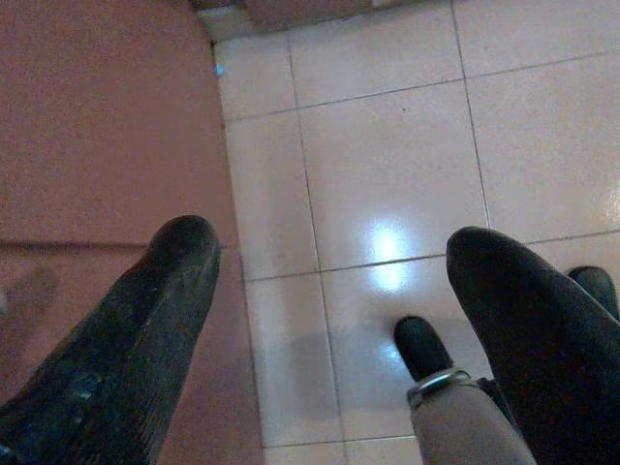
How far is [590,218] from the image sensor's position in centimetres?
61.5

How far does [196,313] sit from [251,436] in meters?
0.612

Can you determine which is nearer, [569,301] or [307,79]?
[569,301]

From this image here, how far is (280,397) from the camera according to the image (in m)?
0.676

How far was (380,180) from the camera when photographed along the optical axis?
669 millimetres

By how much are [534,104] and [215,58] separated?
550 millimetres

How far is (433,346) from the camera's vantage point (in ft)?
2.011

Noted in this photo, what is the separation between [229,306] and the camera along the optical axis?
595 millimetres

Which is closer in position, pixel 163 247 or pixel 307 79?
pixel 163 247

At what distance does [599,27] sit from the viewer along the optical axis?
0.627 meters

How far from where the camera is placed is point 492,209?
0.640 meters

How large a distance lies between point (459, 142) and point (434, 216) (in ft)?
0.427

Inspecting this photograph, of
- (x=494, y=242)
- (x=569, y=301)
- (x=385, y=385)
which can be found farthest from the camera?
(x=385, y=385)

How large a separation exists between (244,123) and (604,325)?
0.695 meters

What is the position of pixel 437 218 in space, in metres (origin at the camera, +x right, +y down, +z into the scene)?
(0.204, -0.021, 0.652)

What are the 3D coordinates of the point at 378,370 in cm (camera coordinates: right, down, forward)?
(10.6, 23.3, 65.3)

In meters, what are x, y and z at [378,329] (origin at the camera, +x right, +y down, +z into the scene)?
(0.106, 0.166, 0.656)

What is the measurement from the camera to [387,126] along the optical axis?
671 mm

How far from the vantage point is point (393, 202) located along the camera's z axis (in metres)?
0.665

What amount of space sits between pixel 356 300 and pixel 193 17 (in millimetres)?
526

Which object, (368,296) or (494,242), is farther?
(368,296)

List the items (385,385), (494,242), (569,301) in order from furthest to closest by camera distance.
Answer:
(385,385)
(494,242)
(569,301)

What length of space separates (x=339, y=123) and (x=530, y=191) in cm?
33.4
